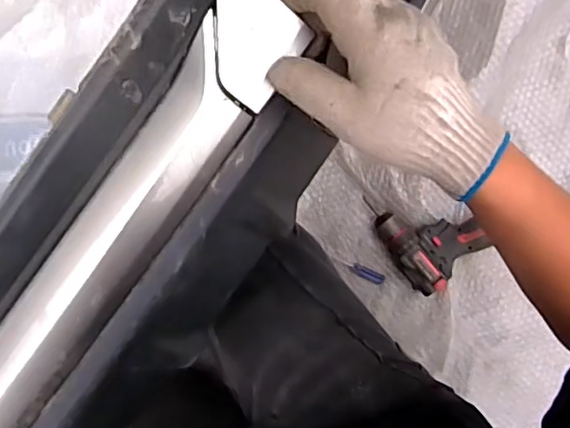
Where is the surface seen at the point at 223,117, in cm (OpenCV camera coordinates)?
(-3.5, -5.7, 35.5)

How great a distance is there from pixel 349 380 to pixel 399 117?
31.0 cm

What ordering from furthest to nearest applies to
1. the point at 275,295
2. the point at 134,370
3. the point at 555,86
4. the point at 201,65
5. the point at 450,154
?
1. the point at 555,86
2. the point at 275,295
3. the point at 134,370
4. the point at 201,65
5. the point at 450,154

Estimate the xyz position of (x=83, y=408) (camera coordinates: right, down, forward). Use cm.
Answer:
(-13.2, 13.1, 38.1)

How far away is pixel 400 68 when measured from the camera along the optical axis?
295mm

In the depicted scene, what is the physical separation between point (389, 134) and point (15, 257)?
0.221m

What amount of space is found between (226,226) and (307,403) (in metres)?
0.236

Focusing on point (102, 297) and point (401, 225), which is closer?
point (102, 297)

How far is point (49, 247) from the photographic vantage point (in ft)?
1.142

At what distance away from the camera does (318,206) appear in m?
0.868

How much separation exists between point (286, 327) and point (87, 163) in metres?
0.272

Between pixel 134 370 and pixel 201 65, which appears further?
pixel 134 370

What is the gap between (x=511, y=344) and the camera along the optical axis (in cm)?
79.1

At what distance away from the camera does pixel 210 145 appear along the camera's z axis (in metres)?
0.358

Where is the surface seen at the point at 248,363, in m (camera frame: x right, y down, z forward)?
(-0.035, 0.152, 0.556)

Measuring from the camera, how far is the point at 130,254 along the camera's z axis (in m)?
0.360

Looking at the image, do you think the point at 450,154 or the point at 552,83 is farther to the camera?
the point at 552,83

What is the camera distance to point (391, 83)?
298 mm

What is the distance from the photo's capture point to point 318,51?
0.350 meters

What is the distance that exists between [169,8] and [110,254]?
0.480 ft

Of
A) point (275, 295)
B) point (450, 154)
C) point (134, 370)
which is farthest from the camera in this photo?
point (275, 295)

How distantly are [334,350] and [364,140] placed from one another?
28.4cm

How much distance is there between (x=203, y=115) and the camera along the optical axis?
35.3cm
